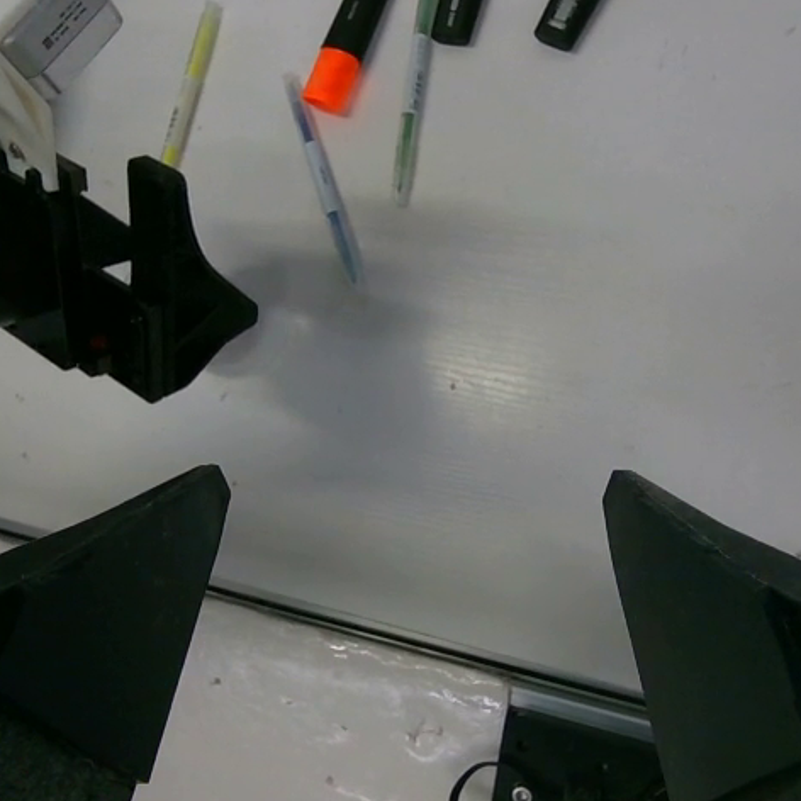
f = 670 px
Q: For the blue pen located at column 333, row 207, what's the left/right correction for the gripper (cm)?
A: Left by 5.8 cm
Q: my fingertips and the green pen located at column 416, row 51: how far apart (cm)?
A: 32.7 cm
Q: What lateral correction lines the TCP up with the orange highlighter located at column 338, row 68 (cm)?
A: Left by 5.5 cm
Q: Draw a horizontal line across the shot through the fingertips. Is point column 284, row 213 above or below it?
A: Above
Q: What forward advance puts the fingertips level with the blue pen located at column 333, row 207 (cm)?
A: 25.9 cm
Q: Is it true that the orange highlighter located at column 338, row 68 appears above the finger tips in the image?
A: Yes
